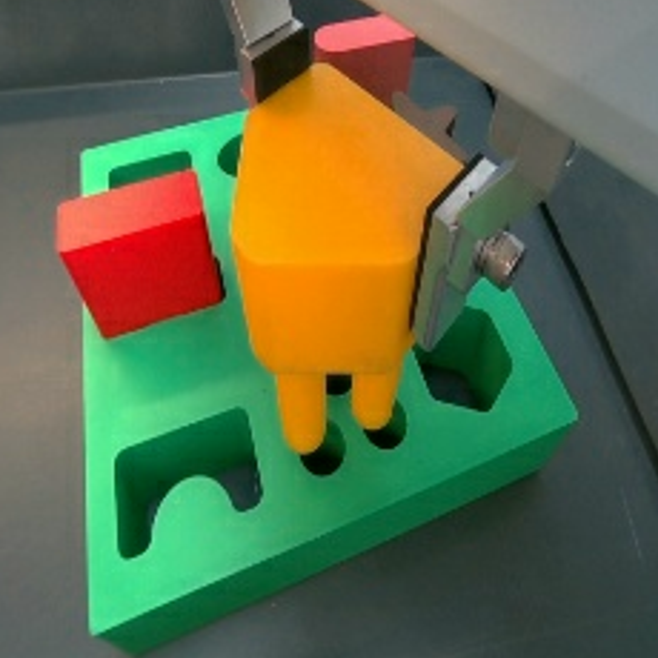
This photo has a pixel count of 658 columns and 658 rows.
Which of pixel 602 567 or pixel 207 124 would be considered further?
pixel 207 124

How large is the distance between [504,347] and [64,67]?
415 millimetres

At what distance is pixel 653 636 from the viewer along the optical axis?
22.2 cm

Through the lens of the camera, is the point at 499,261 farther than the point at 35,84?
No

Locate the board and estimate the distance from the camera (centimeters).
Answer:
(493, 476), 22.9 centimeters

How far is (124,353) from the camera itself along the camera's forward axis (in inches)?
8.96

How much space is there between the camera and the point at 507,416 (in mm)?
217

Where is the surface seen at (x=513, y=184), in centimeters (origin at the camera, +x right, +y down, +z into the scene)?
(3.8, -2.2, 9.1)

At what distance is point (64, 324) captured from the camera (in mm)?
293

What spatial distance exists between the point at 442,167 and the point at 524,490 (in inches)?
7.28

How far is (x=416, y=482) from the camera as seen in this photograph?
202 millimetres

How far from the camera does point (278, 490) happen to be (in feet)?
0.652

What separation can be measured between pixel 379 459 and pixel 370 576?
57 mm

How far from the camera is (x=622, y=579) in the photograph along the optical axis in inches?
9.17

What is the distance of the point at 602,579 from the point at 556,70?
0.241 m

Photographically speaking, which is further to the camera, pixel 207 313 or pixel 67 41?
pixel 67 41

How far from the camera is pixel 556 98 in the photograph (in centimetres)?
6.2

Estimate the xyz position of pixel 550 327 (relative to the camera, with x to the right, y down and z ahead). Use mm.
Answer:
(151, -1, 302)
